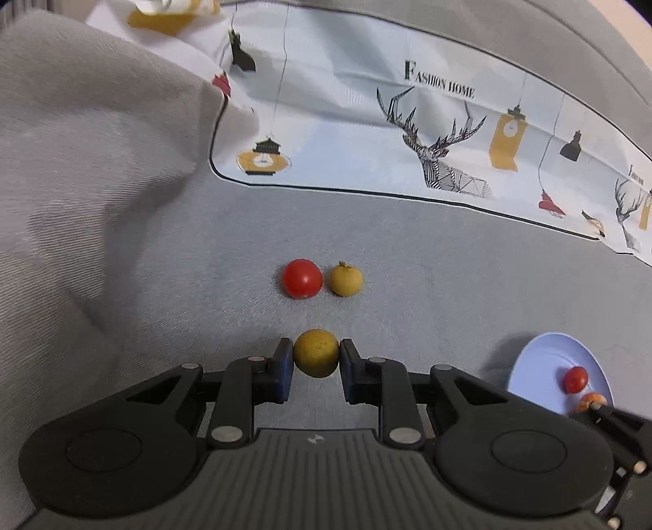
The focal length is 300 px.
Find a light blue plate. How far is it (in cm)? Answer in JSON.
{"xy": [549, 356], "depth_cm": 24.1}
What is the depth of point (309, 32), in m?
0.293
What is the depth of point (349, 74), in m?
0.340
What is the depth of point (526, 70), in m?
0.316
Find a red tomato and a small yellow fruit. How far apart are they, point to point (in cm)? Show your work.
Red tomato: at (302, 280), depth ≈ 23.2 cm
Small yellow fruit: at (316, 346), depth ≈ 13.6 cm
Difference in the image plane ≈ 3.0 cm
Depth difference = 23.2 - 13.6 = 9.6 cm
Distance = sqrt(difference in the image plane^2 + depth difference^2) = sqrt(3.0^2 + 9.6^2) = 10.1 cm
